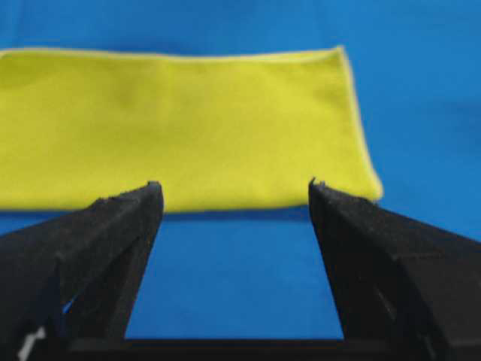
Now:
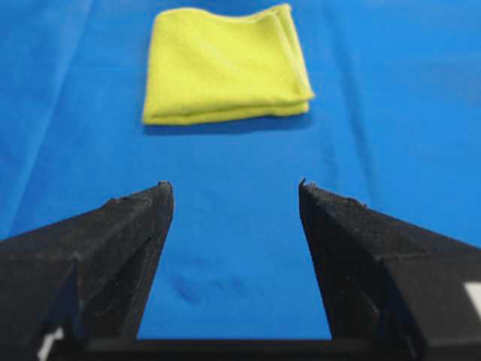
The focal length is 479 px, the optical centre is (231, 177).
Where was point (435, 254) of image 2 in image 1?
on the gripper
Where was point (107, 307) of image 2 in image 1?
on the gripper
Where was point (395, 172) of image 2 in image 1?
hidden
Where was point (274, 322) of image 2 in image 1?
out of view
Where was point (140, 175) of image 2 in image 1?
hidden
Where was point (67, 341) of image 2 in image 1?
on the gripper
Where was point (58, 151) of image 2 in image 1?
out of view
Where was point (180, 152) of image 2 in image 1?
hidden
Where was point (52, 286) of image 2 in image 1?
on the gripper
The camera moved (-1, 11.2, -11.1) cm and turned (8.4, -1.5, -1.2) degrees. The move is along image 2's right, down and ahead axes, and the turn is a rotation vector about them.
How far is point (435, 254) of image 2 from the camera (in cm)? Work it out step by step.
Match in image 1: it moves with the camera, so can't triangulate
Estimated depth ≈ 9.5 cm
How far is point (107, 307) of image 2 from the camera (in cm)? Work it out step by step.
Match in image 1: it moves with the camera, so can't triangulate
Estimated depth ≈ 12.8 cm
